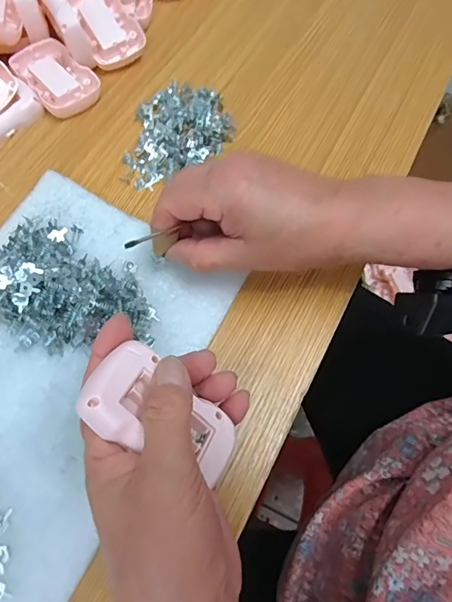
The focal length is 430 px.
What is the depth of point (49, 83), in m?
0.40
